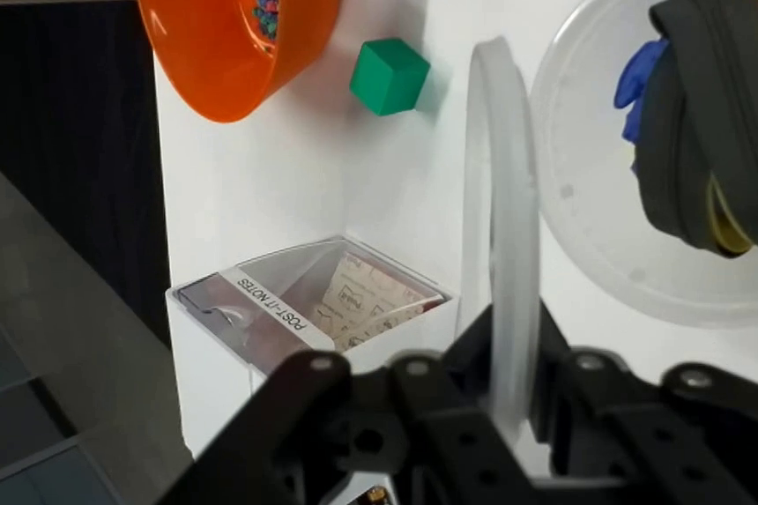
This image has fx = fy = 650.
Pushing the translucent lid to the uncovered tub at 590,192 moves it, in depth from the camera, farther
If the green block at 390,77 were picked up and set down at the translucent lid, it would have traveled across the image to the right.
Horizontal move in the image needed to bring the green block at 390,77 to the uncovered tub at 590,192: right.
